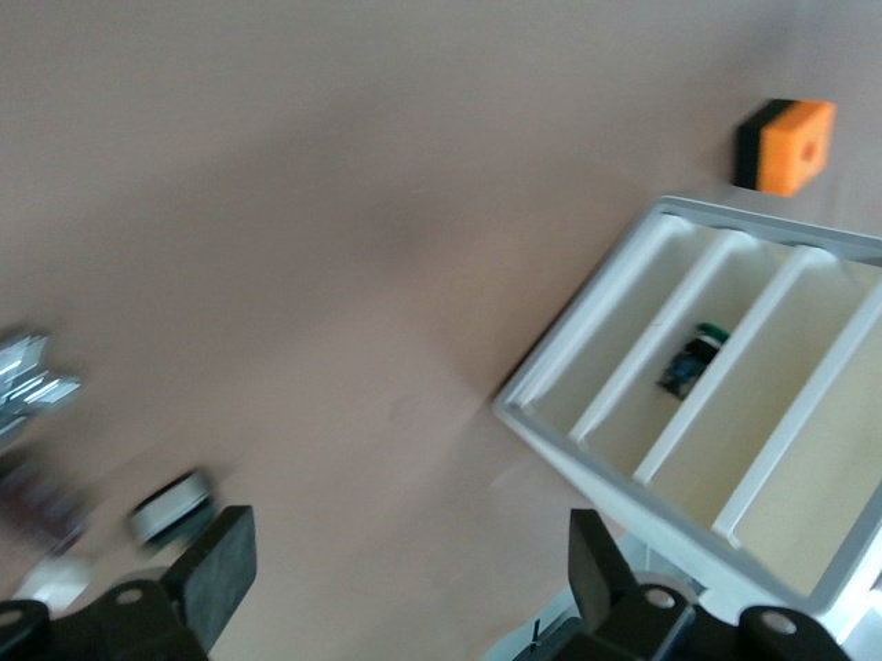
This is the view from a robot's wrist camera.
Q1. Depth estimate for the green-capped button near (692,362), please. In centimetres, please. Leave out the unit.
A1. 52.7

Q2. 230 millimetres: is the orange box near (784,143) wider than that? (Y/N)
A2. N.

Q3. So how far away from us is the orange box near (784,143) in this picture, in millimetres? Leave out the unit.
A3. 565

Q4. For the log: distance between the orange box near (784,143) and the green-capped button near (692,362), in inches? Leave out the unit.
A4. 10.3

